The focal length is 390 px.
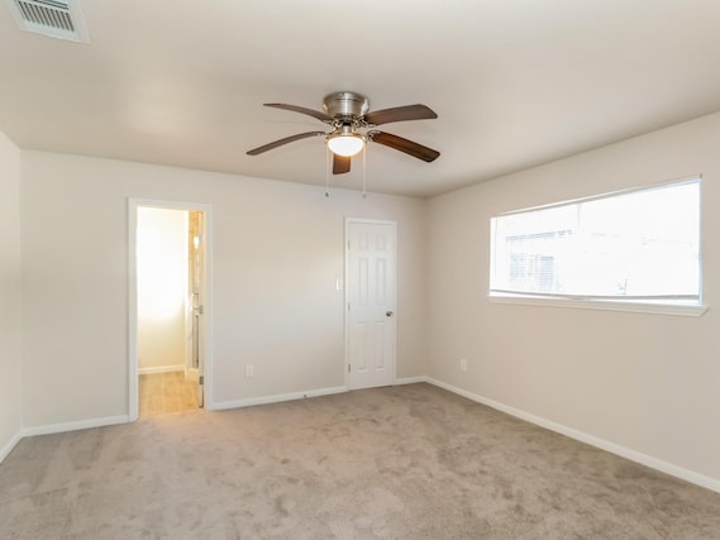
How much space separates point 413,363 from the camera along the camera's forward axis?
524cm

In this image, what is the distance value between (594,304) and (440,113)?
207 cm

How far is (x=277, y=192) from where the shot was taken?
4.34m

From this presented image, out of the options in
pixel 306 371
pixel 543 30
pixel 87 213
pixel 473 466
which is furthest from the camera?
pixel 306 371

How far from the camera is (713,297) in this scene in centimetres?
267

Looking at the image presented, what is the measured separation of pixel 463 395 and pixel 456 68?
12.0 feet

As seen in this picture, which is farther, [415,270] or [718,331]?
[415,270]

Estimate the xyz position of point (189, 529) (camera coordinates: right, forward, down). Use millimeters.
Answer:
(-933, 2113, 1414)

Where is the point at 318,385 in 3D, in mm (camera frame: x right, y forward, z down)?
(-491, 4565, 1337)

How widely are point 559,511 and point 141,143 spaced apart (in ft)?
12.8

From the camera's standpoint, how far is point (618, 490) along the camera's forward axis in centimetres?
263

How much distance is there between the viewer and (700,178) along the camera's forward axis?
2.74 meters

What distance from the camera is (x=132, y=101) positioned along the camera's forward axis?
2.34 meters

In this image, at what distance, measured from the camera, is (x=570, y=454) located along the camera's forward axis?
10.3 ft

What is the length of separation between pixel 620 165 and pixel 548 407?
2.17 metres

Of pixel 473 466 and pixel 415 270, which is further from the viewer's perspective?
pixel 415 270

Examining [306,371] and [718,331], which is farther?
[306,371]

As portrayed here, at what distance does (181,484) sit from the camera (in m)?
2.55

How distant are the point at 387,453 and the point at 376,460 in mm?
163

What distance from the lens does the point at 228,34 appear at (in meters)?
1.70

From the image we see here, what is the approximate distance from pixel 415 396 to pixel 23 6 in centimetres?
443

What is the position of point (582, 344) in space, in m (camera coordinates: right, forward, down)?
(1.88, 3.42, 0.63)

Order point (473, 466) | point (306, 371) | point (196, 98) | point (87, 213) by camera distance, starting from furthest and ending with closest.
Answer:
point (306, 371)
point (87, 213)
point (473, 466)
point (196, 98)
